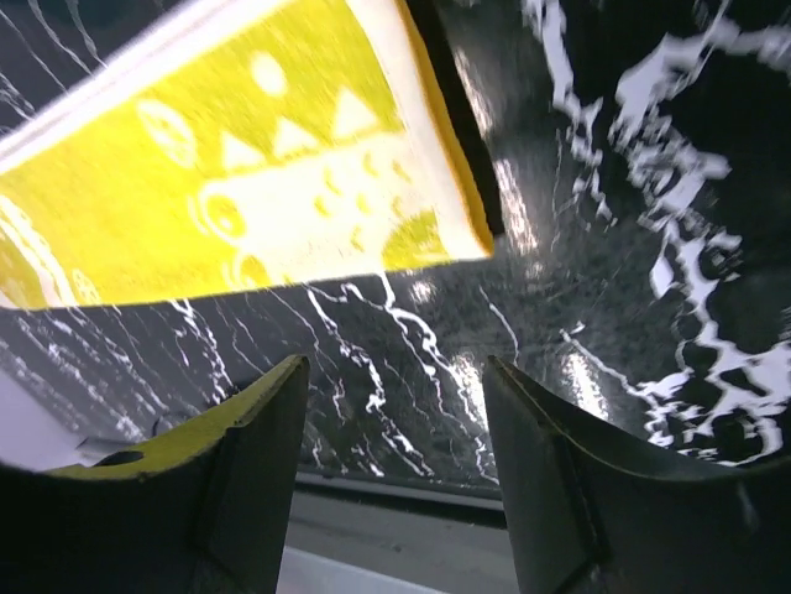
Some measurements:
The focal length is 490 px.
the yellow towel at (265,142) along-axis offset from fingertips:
104 mm
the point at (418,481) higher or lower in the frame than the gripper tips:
lower
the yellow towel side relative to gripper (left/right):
left
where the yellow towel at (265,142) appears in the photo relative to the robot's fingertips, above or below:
above
